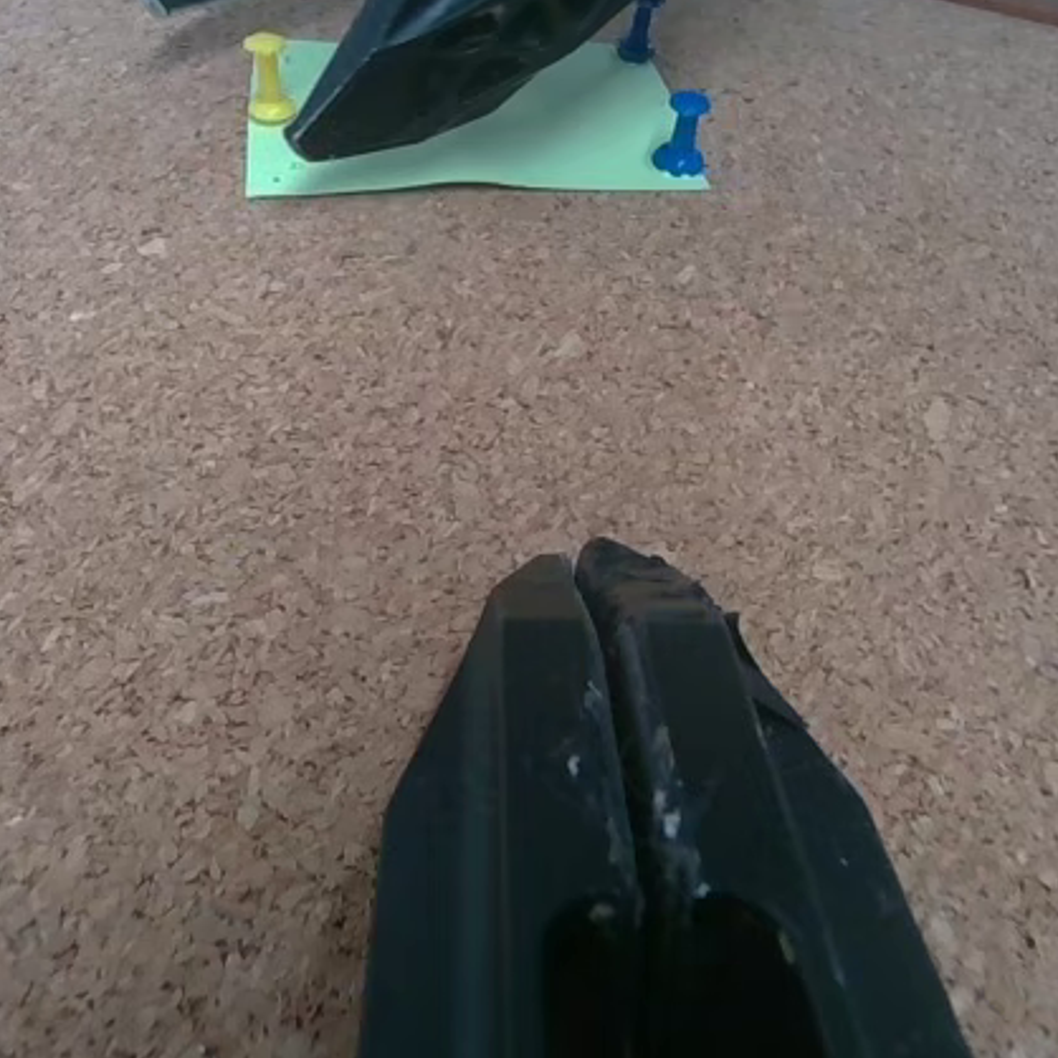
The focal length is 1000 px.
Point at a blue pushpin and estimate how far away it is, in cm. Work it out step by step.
Location: (684, 132)
Edge pixels: (677, 178), (683, 92)
Size in the image = sqrt((683 - 677)^2 + (178 - 92)^2) = 86 px
Physical size ≈ 1.3 cm
Distance = focal length * physical size / size in the image = 1000 * 1.3 / 86 = 15.1 cm
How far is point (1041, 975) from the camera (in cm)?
8.6
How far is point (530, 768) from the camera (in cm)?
6.4
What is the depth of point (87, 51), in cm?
17.6
